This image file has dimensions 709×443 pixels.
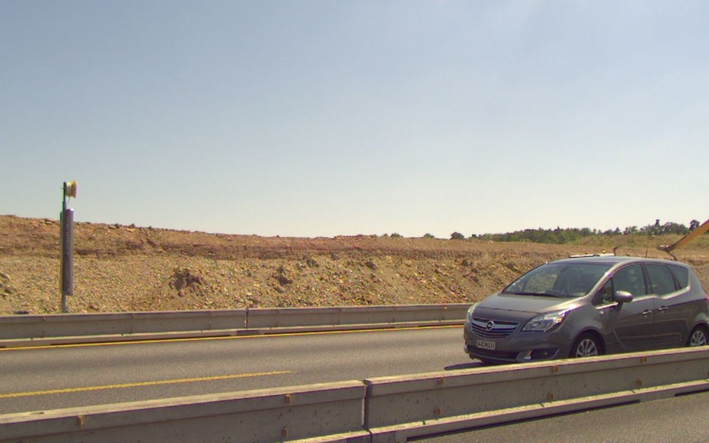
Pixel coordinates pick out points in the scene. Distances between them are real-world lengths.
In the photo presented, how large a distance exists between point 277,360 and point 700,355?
5391 mm

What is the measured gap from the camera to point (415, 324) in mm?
13946

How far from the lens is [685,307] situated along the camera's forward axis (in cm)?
986

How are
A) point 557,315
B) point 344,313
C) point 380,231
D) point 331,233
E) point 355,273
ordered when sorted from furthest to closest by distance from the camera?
point 380,231
point 331,233
point 355,273
point 344,313
point 557,315

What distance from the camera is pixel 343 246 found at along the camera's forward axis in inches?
1908

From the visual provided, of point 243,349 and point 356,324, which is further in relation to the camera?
point 356,324

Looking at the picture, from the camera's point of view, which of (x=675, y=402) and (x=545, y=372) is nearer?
(x=545, y=372)

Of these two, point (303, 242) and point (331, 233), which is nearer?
point (303, 242)

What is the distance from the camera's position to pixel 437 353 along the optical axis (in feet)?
32.5

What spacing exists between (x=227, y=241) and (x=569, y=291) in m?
35.6

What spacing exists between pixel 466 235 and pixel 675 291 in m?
48.9

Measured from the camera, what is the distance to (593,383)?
6919 mm

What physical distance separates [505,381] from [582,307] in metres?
3.18

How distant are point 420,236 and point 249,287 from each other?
3704 centimetres

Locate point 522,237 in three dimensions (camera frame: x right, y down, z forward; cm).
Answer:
(1620, 155, 6347)

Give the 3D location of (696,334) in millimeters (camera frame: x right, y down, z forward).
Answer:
(5143, 1667, 10031)

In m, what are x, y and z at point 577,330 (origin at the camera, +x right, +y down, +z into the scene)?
(2.91, 1.38, 8.55)

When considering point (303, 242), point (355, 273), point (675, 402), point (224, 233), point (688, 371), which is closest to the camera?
point (675, 402)

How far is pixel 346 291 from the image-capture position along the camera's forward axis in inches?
790

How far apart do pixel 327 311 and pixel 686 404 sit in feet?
25.3

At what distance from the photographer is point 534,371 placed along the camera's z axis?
6.31 metres

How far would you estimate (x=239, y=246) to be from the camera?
43200mm

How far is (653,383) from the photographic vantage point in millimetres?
7442
